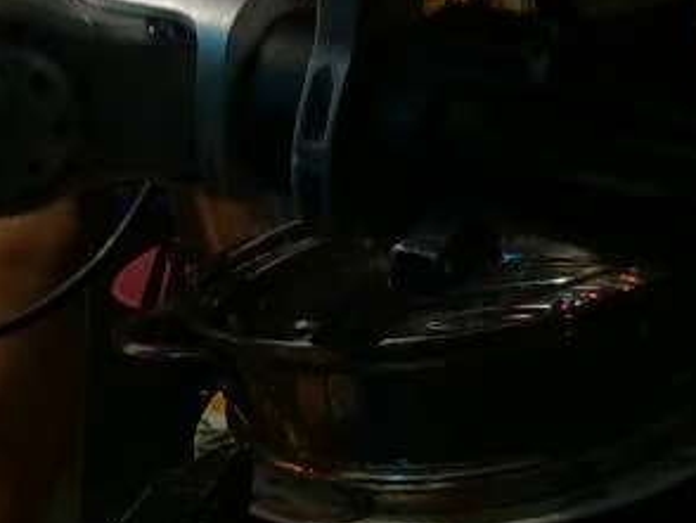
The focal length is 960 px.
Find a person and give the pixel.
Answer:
[8,375]

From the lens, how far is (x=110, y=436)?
369 millimetres

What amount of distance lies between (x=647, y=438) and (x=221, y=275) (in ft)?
0.475

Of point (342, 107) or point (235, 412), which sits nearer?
point (342, 107)

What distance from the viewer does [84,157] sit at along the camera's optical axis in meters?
0.241

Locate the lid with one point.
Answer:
(531,296)

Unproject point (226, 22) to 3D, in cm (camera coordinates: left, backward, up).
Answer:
(2.8, -23.0, 5.6)

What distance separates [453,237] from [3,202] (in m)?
0.108

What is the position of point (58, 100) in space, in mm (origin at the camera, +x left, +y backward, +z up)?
(67, -230, 37)

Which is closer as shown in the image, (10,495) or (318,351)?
(318,351)

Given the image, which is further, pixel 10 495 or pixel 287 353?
pixel 10 495

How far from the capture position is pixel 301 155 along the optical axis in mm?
218

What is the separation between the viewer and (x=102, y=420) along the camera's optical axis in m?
0.386

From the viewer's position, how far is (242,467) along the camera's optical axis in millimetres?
101

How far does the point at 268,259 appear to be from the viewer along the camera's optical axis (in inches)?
12.78

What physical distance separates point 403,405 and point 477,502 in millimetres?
31

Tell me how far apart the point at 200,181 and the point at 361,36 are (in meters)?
0.064

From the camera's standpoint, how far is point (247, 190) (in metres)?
0.250

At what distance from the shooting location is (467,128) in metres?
0.209
